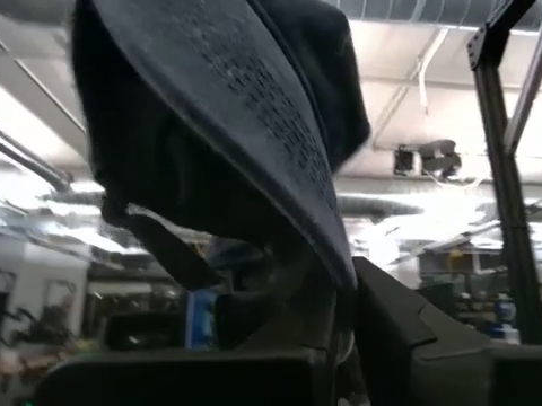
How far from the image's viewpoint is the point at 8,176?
4.115 meters

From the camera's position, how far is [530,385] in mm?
34

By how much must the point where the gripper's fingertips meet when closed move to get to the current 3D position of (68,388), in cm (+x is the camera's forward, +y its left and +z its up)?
(-6.9, 4.0, 0.1)

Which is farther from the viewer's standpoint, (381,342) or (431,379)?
(381,342)

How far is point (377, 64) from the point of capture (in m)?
2.702

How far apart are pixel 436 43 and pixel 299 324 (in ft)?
9.154

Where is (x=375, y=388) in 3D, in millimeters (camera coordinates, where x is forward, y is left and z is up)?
(75, -22, -39)

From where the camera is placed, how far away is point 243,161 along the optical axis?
8.5 centimetres

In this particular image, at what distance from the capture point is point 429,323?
2.50 inches

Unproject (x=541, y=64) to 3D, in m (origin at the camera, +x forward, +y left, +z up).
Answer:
(0.535, -0.423, 0.217)

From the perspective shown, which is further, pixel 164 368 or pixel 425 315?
pixel 425 315

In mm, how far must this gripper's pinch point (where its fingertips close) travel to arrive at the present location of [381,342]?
38

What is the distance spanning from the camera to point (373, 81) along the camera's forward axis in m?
2.889

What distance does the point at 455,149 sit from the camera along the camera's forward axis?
139.38 inches

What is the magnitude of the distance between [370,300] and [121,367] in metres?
0.054

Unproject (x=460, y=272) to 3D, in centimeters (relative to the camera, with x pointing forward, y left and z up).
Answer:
(456.5, -247.9, -91.0)

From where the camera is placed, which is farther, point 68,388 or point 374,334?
point 374,334

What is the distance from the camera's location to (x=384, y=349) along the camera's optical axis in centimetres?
6.8

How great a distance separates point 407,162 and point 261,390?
4.071 metres

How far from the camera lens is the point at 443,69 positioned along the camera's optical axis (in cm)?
261.7

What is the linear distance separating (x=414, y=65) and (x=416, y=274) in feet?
9.846

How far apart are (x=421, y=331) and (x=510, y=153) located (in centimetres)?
65.5
